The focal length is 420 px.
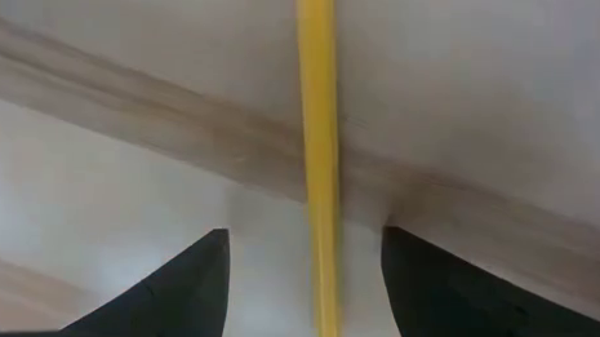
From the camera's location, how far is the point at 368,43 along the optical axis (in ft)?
0.294

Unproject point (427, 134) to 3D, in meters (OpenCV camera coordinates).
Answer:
(0.029, -0.008, 0.097)

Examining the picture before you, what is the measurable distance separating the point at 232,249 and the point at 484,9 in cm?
8.3

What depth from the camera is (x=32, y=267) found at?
12.6 cm

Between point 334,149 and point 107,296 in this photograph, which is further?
point 107,296

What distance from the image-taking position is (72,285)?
127 millimetres

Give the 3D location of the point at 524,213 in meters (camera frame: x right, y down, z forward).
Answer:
(0.053, 0.011, 0.104)

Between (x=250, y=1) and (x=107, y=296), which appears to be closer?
(x=250, y=1)

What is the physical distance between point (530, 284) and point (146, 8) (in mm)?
116

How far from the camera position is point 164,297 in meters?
0.066

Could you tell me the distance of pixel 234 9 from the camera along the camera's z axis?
88 millimetres

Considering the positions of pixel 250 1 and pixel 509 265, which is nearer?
pixel 250 1

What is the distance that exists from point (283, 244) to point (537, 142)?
65mm

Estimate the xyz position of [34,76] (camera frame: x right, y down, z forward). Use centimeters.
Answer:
(-6.6, -2.3, 9.7)

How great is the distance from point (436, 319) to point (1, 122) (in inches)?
4.50

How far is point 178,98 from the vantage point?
0.098 meters

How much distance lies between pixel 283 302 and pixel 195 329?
55mm

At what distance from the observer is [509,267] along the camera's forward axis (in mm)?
111

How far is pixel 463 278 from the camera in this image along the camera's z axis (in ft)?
0.252

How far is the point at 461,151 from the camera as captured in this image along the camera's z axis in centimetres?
9.8

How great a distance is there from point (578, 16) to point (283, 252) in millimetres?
84
